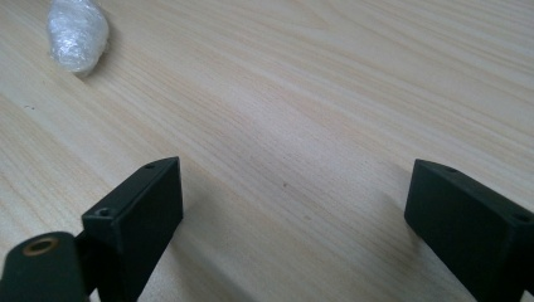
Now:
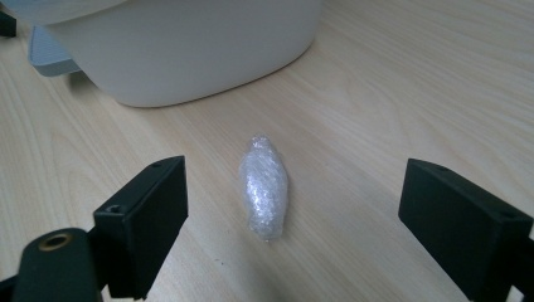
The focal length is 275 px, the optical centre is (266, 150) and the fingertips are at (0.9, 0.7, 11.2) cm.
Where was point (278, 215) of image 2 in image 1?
[88, 45]
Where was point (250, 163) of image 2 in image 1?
[56, 5]
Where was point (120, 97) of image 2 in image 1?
out of view
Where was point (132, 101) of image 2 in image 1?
out of view
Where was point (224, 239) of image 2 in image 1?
[37, 88]
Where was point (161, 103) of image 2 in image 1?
out of view
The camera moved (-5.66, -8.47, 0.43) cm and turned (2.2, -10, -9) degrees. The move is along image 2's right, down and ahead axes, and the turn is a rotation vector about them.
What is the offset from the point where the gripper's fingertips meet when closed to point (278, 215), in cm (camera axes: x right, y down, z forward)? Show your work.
Match in image 1: (88, 45)
Lens distortion: small
Without the rotation = (88, 45) rotated by (-2.2, 10, 9) degrees = (167, 45)
Parallax in y = 45 - 215 = -170 px
Pixels from centre = 45 - 150 = -105 px
Depth = (focal length * move down - pixels from centre * move ahead) / parallax = (275 * (-8.47) - (-105) * 0.43) / (-170) = (-2329.25 - (-45.15)) / (-170) = -2284.1 / (-170) = 13.4 cm
Right of the camera = (x - centre x) * depth / focal length = (278 - 266) * 13.4 / 275 = 0.6 cm
Down from the camera = (y - centre y) * depth / focal length = (215 - 150) * 13.4 / 275 = 3.2 cm
From the fingertips = (right, down, depth) - fingertips = (0.6, 3.2, 13.4) - (0.9, 0.7, 11.2) = (-0.3, 2.5, 2.2) cm
Between the fingers? no
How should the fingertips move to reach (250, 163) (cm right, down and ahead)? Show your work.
Match in image 1: (56, 5)
Lens distortion: small
Without the rotation = (56, 5) rotated by (-2.2, 10, 9) degrees = (147, 8)
Parallax in y = 8 - 163 = -155 px
Pixels from centre = 8 - 150 = -142 px
Depth = (focal length * move down - pixels from centre * move ahead) / parallax = (275 * (-8.47) - (-142) * 0.43) / (-155) = (-2329.25 - (-61.06)) / (-155) = -2268.19 / (-155) = 14.6 cm
Right of the camera = (x - centre x) * depth / focal length = (250 - 266) * 14.6 / 275 = -0.8 cm
Down from the camera = (y - centre y) * depth / focal length = (163 - 150) * 14.6 / 275 = 0.7 cm
From the fingertips = (right, down, depth) - fingertips = (-0.8, 0.7, 14.6) - (0.9, 0.7, 11.2) = (-1.7, 0.0, 3.4) cm
Between the fingers? no
